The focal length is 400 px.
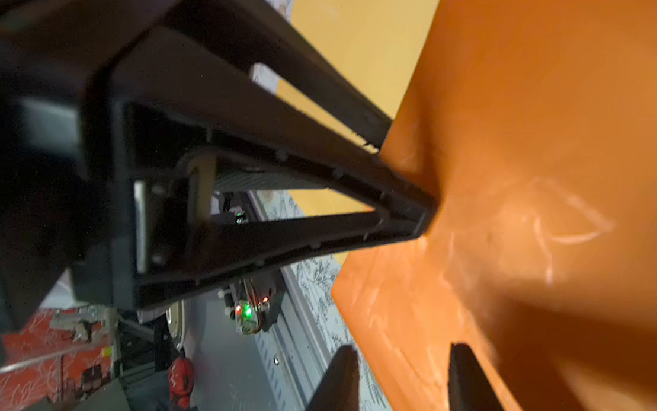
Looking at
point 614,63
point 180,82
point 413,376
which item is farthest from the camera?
point 413,376

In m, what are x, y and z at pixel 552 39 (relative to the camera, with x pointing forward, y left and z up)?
(0.066, -0.042, 0.029)

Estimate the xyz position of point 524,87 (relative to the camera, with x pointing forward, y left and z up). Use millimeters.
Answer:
(75, -41, 23)

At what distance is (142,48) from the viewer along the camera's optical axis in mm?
82

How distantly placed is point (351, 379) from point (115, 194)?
59 mm

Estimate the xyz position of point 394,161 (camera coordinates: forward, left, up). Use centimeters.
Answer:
(11.7, -2.0, 1.3)

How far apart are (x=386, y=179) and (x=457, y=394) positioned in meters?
0.046

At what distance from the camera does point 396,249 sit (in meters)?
0.125

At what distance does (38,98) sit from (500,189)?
9.0cm

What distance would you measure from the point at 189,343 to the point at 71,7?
829 millimetres

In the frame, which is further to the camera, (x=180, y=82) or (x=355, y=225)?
(x=355, y=225)

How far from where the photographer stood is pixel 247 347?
0.548 meters

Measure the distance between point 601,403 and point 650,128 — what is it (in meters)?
0.056

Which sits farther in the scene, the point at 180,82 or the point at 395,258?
the point at 395,258

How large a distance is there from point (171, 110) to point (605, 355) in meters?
0.097

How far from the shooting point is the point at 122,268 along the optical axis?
0.102m

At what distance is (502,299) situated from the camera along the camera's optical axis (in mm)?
96

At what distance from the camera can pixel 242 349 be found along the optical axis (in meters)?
0.568

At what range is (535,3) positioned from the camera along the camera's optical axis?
67mm

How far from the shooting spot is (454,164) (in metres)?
0.102

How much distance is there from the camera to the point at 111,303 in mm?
110

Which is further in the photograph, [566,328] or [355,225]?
[355,225]

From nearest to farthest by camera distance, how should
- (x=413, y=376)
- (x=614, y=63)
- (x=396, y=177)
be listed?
(x=614, y=63) < (x=396, y=177) < (x=413, y=376)
